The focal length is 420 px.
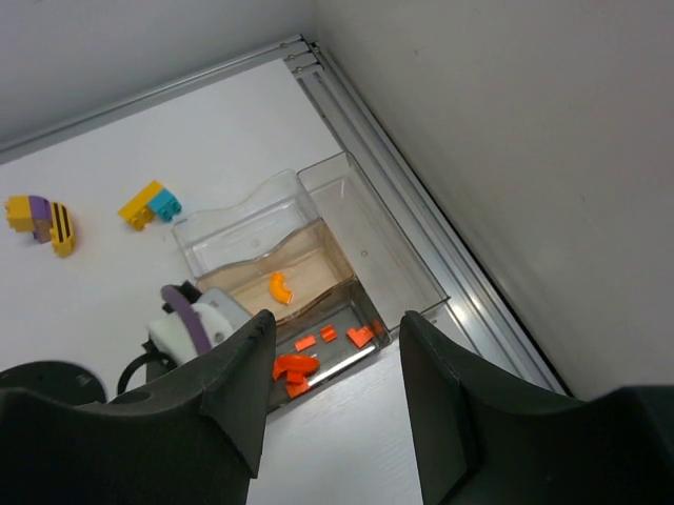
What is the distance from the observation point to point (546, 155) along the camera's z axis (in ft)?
1.26

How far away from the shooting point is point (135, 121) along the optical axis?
607 mm

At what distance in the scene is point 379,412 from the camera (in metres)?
0.46

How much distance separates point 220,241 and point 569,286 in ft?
1.36

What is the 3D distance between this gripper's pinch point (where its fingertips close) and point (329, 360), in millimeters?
348

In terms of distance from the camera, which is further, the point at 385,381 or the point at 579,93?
the point at 385,381

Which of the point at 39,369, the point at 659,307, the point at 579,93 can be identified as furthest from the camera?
the point at 659,307

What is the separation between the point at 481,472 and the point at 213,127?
0.62 meters

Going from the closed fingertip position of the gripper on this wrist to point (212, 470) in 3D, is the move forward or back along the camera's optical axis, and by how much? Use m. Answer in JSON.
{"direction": "back", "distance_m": 0.076}

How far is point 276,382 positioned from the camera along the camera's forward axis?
18.51 inches

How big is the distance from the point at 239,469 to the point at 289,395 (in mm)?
391

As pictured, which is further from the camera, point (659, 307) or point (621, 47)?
point (659, 307)

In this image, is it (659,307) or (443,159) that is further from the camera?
(443,159)

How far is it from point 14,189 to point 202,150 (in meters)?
0.26

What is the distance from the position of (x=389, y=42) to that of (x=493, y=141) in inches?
8.12

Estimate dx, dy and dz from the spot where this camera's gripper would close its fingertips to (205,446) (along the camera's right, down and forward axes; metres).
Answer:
(-0.021, 0.009, -0.080)

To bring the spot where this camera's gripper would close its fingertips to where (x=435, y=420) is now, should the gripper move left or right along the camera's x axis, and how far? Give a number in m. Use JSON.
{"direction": "right", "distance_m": 0.023}

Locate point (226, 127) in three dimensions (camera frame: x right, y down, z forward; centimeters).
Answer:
(-16.9, -18.7, 60.6)

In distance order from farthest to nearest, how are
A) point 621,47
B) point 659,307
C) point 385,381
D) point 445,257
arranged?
point 445,257 → point 385,381 → point 659,307 → point 621,47

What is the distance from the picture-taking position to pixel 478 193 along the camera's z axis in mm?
509

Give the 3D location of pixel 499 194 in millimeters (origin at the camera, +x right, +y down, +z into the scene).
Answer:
(180, -70, 472)

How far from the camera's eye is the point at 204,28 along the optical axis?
0.63 meters

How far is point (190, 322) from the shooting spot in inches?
9.07

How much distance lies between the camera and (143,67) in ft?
2.08

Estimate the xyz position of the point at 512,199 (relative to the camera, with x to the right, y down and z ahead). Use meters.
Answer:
(0.188, -0.062, 0.456)

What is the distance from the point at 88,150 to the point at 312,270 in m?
0.37

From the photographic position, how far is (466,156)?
499 millimetres
